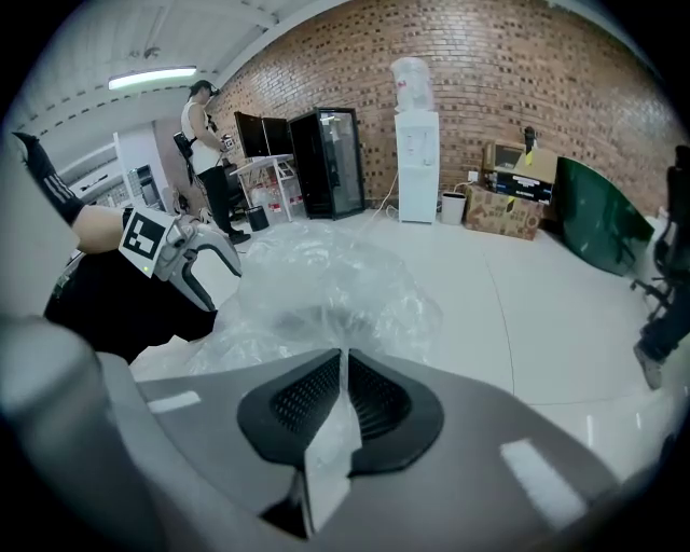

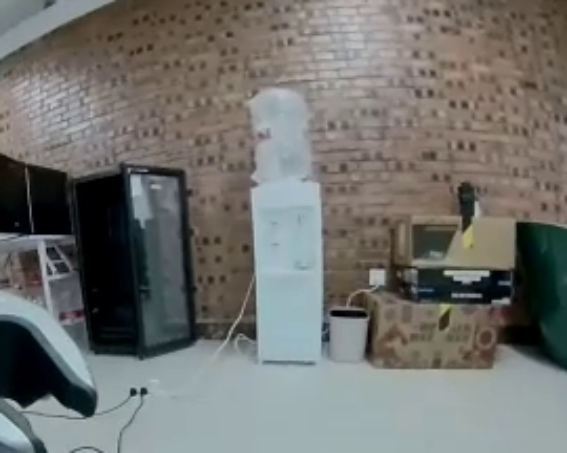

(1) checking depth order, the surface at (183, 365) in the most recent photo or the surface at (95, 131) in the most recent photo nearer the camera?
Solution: surface at (183, 365) in the most recent photo
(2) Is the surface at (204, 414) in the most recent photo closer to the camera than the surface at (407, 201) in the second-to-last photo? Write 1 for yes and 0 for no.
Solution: 1
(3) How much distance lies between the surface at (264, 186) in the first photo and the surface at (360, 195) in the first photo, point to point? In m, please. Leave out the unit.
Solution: 1.21
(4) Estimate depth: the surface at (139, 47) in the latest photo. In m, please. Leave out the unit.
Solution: 2.01
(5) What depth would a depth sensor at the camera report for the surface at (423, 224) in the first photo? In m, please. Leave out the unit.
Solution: 1.25
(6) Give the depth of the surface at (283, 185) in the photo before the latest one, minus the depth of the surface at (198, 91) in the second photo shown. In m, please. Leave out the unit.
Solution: -0.26
